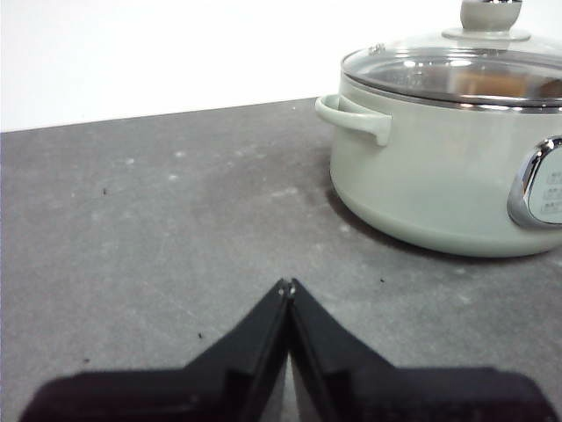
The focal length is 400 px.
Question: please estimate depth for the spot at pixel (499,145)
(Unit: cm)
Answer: 27.2 cm.

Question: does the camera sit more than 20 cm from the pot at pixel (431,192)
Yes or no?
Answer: Yes.

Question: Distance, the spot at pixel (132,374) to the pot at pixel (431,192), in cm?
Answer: 28.3 cm.

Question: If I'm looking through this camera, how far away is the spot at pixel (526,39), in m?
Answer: 0.323 m.

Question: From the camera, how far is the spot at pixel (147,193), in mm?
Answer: 453 mm.

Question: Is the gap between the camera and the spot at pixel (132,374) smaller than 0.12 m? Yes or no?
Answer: Yes.

